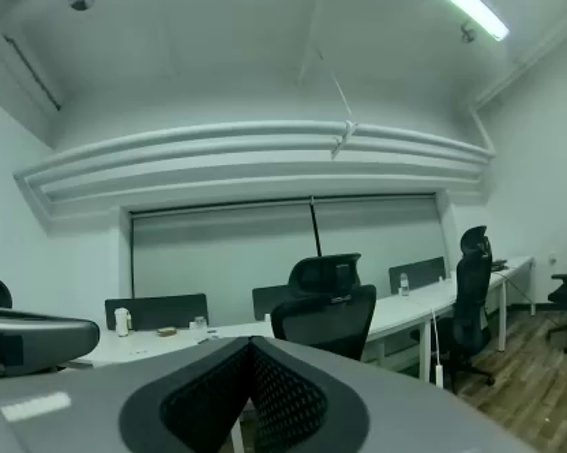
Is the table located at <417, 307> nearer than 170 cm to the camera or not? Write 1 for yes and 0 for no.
1
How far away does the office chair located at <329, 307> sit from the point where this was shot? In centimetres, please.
77.3
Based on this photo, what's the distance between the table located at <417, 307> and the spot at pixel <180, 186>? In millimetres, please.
1970
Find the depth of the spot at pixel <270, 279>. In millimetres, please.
1738
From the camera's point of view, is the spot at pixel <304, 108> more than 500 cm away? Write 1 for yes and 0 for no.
0
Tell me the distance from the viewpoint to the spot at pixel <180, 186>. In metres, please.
1.583
